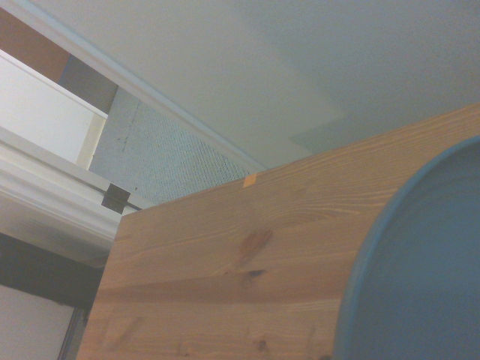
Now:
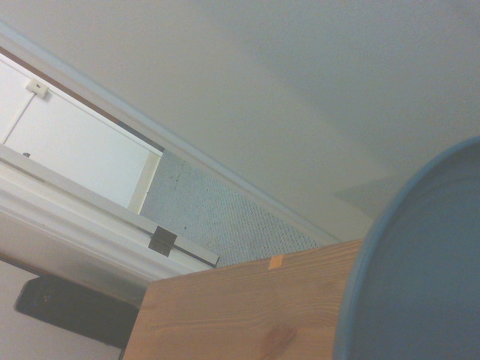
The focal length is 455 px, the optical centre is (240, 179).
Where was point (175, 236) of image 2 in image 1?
[128, 194]
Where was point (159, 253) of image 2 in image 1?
[112, 210]
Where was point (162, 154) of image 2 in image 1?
[107, 116]
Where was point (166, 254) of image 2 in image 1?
[120, 211]
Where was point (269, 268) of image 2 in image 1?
[244, 186]
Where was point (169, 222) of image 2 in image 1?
[118, 183]
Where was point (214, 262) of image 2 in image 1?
hidden
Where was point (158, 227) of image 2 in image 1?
[111, 185]
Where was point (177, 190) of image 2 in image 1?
[125, 152]
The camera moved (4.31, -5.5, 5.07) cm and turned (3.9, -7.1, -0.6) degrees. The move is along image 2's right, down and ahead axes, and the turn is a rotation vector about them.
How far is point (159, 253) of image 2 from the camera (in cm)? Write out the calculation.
In image 1: (112, 210)
Lens distortion: small
Without the rotation = (112, 210) rotated by (-3.9, 7.1, 0.6) degrees = (170, 239)
Disparity in y = 239 - 253 = -14 px
Pixels from centre = 239 - 179 = 60 px
Depth = (focal length * move down - pixels from centre * move ahead) / disparity = (455 * (-5.5) - 60 * 5.07) / (-14) = (-2502.5 - 304.2) / (-14) = -2806.7 / (-14) = 200.5 cm
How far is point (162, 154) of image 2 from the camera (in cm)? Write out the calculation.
In image 1: (107, 116)
Lens distortion: small
Without the rotation = (107, 116) rotated by (-3.9, 7.1, 0.6) degrees = (168, 148)
Disparity in x = 168 - 162 = 6 px, too small to triangulate
Depth by eye ≈ 375.6 cm
